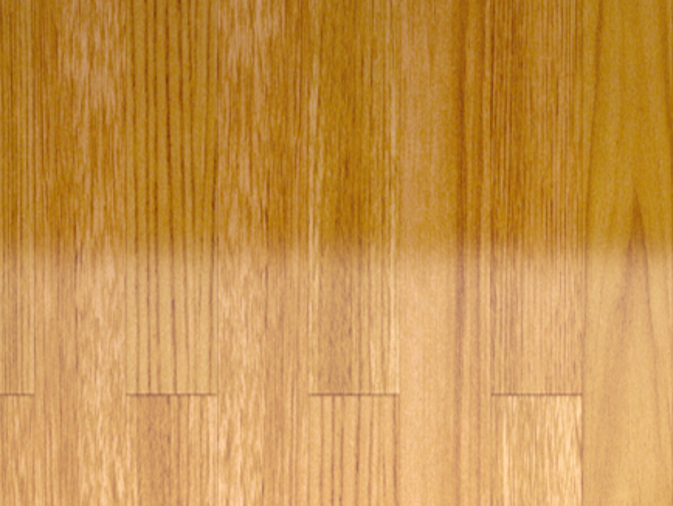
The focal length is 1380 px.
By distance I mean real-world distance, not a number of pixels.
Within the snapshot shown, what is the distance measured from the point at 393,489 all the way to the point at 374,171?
0.30 ft

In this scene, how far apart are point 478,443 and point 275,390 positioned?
60 millimetres

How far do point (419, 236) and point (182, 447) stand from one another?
91 millimetres

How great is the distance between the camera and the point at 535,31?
1.32ft

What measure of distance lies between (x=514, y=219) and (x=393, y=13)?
2.7 inches

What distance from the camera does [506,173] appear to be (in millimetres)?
402

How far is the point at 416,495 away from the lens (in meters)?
0.40

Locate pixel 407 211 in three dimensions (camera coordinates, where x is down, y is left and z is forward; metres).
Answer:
(-0.01, -0.02, 0.40)

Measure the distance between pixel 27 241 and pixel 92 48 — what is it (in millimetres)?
58

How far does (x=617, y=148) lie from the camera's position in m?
0.41

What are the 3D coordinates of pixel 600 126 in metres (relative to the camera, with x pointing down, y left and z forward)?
(-0.04, -0.07, 0.40)

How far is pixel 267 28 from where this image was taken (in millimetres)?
392

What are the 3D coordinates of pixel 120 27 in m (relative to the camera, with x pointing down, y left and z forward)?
(-0.06, 0.06, 0.39)

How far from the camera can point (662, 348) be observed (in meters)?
0.41

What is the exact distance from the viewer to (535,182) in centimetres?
40

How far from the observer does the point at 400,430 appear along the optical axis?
40 cm

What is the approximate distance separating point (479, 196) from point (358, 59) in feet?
0.17

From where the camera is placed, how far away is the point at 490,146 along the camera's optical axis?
0.40m
